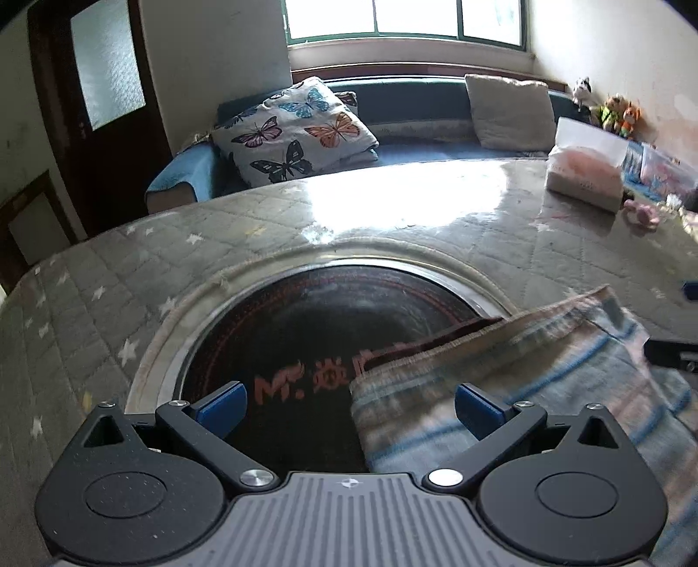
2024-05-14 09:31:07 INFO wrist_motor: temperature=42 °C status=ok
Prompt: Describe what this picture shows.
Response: A gripper reaches over a table with a star-patterned cover, a dark round panel and a striped cloth, with a sofa, cushions and a window behind.

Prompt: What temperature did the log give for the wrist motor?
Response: The log gave a wrist motor temperature of 42 °C.

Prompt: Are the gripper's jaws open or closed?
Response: They are open.

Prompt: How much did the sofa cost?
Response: I can't tell the sofa's price from a photo.

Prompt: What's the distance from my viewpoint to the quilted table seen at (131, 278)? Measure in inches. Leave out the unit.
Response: 11.8

